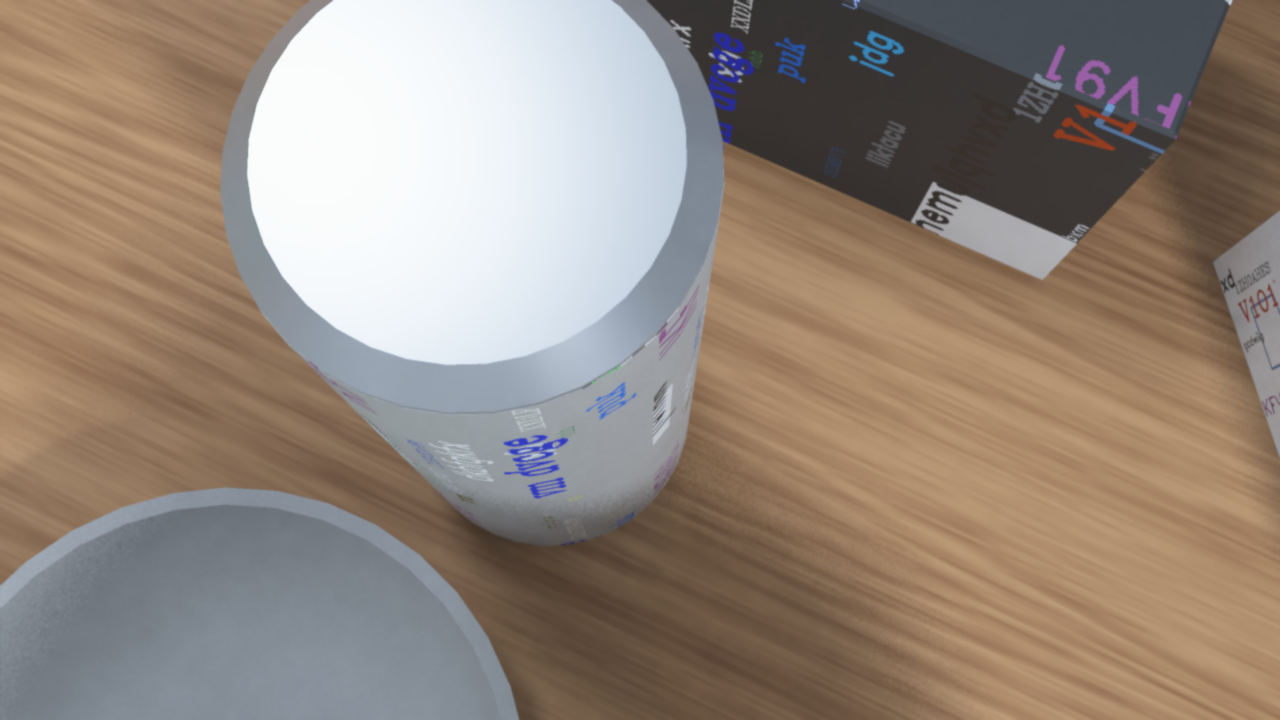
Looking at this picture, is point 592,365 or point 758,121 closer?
point 592,365

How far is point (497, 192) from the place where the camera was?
0.140 metres

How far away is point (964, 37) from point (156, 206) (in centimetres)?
16.6

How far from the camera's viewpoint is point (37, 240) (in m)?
0.280

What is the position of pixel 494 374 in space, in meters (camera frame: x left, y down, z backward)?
(0.014, 0.001, -0.136)

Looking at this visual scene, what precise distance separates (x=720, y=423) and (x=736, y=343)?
1.7 centimetres

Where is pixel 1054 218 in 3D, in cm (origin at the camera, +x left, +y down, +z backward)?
(-7.5, -2.6, -24.9)

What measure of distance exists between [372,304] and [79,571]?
0.448 feet

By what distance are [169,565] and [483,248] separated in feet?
0.462

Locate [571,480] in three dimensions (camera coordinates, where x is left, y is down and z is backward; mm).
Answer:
(9, 17, -190)

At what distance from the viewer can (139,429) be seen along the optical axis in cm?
27.1

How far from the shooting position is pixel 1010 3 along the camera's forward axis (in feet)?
0.693

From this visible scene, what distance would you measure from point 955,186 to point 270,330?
0.136 metres

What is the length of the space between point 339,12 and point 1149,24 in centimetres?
12.8

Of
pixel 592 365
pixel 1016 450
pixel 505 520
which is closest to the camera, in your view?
pixel 592 365

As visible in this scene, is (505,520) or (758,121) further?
(758,121)

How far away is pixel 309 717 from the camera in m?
0.254

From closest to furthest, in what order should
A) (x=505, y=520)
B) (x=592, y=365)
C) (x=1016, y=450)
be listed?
1. (x=592, y=365)
2. (x=505, y=520)
3. (x=1016, y=450)

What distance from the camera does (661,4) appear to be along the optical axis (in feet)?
0.788

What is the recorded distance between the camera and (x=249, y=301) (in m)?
0.277

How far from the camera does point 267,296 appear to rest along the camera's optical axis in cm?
14.0

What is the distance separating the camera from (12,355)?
275mm
